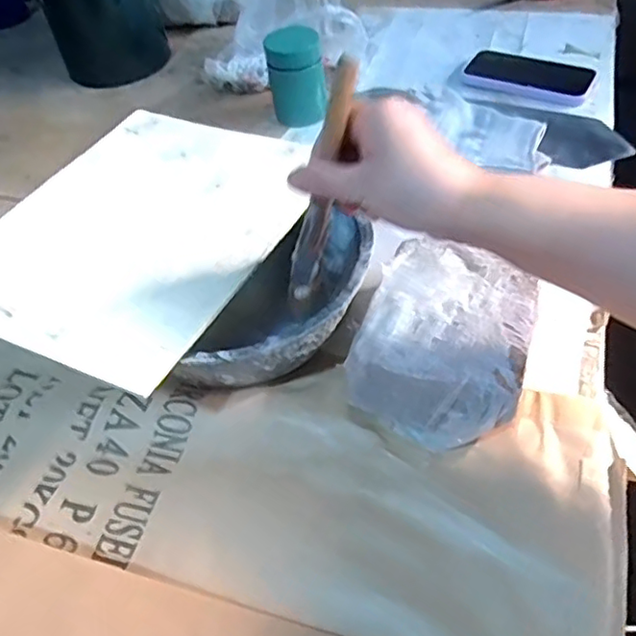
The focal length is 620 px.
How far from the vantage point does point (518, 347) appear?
408mm

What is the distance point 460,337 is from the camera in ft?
1.369

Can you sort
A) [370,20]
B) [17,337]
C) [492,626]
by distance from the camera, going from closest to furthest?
[492,626]
[17,337]
[370,20]

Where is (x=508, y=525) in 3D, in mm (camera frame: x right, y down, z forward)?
(119, 129, 387)

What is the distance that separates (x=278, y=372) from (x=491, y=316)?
0.515 feet

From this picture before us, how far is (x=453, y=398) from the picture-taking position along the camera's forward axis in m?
0.398

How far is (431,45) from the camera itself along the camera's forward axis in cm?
86.0

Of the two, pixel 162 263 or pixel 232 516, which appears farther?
pixel 162 263

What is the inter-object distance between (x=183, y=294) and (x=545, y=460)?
0.898 feet

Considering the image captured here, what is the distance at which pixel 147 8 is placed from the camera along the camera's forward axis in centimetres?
87.5

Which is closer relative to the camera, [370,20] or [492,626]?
[492,626]

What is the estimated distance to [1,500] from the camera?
17.66 inches

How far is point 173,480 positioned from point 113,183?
0.282 meters

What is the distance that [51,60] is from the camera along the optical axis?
962mm

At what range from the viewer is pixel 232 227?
1.637ft

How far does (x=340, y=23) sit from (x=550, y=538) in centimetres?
67.7

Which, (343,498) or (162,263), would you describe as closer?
(343,498)

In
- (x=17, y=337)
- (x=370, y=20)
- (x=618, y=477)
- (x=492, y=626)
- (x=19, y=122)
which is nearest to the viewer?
(x=492, y=626)

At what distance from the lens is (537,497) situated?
1.300 feet

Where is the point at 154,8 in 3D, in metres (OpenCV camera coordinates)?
(-0.231, -0.438, 0.884)

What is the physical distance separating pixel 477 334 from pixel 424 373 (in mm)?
50

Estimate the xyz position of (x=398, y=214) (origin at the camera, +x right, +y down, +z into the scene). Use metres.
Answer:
(0.048, -0.061, 0.367)

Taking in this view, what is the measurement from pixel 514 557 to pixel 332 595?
0.364ft
